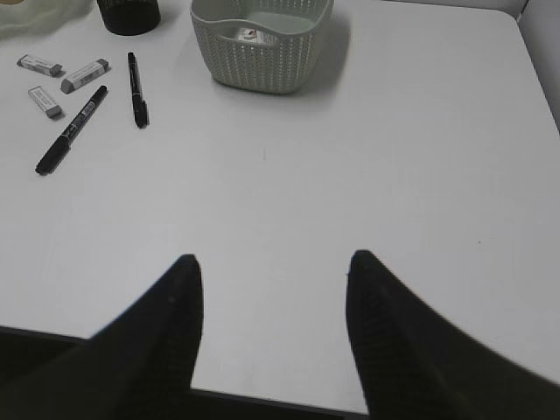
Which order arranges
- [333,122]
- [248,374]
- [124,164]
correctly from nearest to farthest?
[248,374], [124,164], [333,122]

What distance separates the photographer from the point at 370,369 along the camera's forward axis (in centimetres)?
10.0

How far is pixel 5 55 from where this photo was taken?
0.559m

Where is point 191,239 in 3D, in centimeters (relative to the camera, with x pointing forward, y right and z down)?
(38.9, -8.2, 4.1)

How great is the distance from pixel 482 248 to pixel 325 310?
156mm

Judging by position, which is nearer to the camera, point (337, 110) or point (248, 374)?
point (248, 374)

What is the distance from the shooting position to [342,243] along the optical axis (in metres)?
0.388

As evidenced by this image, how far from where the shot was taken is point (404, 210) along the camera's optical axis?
412 mm

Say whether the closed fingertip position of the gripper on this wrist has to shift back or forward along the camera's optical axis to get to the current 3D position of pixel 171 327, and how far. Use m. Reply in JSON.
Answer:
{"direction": "back", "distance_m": 0.033}

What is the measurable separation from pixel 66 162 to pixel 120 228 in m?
0.110

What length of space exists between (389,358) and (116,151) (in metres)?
0.425

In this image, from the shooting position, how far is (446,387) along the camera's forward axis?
0.204 feet

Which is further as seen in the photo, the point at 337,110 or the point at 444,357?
the point at 337,110

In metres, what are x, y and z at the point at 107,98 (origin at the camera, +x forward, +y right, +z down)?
(0.509, -0.206, -0.112)

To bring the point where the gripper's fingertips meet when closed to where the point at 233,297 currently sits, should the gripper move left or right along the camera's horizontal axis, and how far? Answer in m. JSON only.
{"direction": "left", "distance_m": 0.039}

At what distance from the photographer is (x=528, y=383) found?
6.3cm

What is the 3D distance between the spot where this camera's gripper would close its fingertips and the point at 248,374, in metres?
0.226

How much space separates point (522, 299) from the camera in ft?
1.171

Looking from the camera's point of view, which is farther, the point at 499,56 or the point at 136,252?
the point at 499,56

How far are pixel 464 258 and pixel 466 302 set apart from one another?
42mm

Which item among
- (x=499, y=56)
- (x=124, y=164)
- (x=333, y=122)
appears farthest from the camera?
(x=499, y=56)

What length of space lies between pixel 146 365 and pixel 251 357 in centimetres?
27.2

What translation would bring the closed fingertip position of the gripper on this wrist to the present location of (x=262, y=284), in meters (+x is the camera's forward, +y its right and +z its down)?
(0.241, -0.015, 0.051)

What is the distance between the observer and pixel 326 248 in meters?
0.384

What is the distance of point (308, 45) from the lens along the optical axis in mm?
461

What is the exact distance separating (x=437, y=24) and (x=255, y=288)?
0.477 m

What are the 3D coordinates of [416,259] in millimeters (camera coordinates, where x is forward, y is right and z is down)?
(379, 119, 58)
